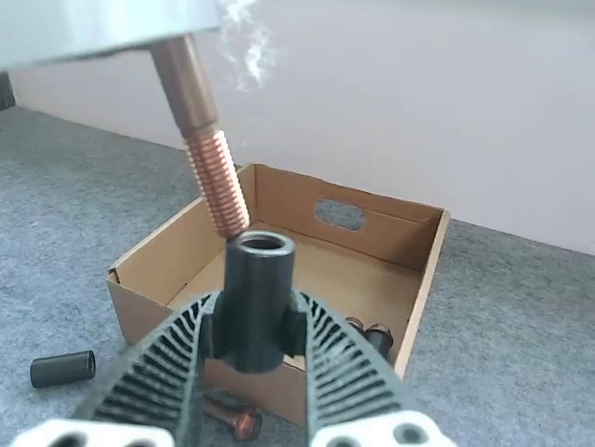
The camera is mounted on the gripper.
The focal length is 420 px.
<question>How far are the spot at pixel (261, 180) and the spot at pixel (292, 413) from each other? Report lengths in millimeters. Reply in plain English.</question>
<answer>228 millimetres or so.</answer>
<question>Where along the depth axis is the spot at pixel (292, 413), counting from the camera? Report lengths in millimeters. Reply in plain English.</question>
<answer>Roughly 251 millimetres.</answer>
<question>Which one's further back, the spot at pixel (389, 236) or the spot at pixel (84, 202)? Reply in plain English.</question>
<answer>The spot at pixel (84, 202) is further away.</answer>
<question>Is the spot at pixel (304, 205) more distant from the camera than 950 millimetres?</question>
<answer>no</answer>
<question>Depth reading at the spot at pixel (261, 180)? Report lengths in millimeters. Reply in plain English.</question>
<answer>Somewhere near 414 millimetres.</answer>
